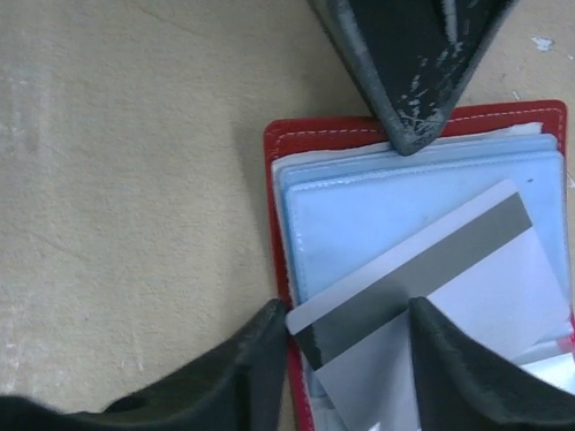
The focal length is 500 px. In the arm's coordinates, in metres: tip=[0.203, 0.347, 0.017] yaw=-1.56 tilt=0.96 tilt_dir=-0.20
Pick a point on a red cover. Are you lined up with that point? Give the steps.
Red cover: at (314, 133)
Spot straight below the gripper: (347, 307)
Gap right in the picture: about -0.011 m
Gap up in the picture: about 0.050 m
Picture right, in the arm's axes = (cos(yaw), sin(yaw)) = (cos(-1.56), sin(-1.56)) = (0.011, -1.000)
Picture up, in the arm's axes = (-sin(yaw), cos(yaw)) = (1.000, 0.011)
Move = gap right * picture right + gap up * picture up = -0.011 * (0.011, -1.000) + 0.050 * (1.000, 0.011) = (0.050, 0.012) m
Goal = tip + move = (0.203, 0.347) + (0.050, 0.012) = (0.253, 0.359) m
Distance to move = sqrt(0.050^2 + 0.012^2) = 0.051 m
Lined up (within 0.02 m)? 0.051 >= 0.02, so no
